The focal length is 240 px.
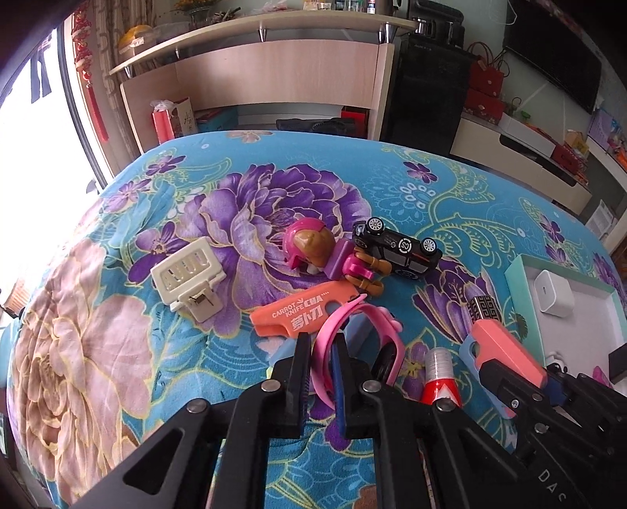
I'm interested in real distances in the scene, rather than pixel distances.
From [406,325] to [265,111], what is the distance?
5.342 feet

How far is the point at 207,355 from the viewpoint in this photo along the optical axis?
141mm

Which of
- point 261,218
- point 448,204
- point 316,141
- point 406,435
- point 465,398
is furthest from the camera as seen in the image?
point 316,141

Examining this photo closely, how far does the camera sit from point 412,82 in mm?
762

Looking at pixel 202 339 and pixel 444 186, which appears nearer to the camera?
pixel 202 339

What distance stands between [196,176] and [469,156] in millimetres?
1328

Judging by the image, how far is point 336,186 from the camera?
0.246 metres

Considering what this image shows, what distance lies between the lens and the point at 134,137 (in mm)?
853

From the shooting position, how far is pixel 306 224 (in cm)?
16.6

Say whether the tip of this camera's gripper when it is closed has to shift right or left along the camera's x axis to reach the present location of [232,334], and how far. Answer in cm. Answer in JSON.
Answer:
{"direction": "left", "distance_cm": 5.7}

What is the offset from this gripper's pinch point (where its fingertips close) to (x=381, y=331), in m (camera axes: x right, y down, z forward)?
(0.036, -0.003, 0.001)

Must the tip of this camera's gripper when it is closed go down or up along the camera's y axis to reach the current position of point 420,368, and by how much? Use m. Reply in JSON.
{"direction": "down", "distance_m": 0.027}

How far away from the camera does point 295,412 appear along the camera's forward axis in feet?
0.233

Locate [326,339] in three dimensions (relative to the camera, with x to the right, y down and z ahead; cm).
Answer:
(0.4, 3.1, 11.5)

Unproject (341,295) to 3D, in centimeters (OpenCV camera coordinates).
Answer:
(1.5, 1.2, 15.0)

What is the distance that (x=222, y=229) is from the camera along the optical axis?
20.4 centimetres

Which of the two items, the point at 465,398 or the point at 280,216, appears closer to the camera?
the point at 465,398

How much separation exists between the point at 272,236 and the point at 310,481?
18.6 centimetres

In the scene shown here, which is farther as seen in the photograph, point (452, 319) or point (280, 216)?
point (280, 216)

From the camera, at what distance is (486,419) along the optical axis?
0.384ft

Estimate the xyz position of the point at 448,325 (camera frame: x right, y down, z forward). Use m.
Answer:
(0.100, 0.038, 0.163)

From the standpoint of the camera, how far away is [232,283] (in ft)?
0.575

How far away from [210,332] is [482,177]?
0.401 metres

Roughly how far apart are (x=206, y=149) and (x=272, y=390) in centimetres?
35.8

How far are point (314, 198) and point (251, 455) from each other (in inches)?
8.83

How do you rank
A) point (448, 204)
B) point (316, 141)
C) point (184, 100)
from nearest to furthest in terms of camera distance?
1. point (448, 204)
2. point (316, 141)
3. point (184, 100)

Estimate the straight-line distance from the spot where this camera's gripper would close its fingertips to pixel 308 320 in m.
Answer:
0.014
